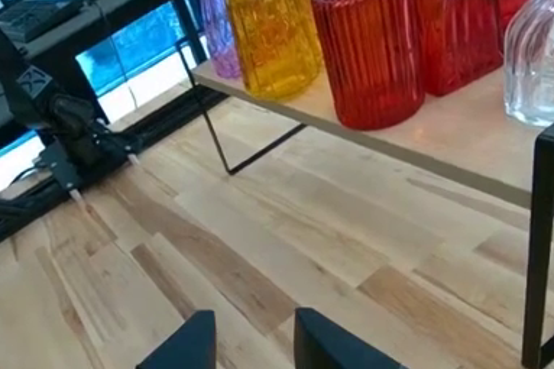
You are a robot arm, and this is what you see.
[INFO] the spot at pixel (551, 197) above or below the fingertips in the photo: Above
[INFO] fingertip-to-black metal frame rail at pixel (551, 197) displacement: Right by 15.0 centimeters, up by 0.2 centimeters, forward by 11.9 centimeters
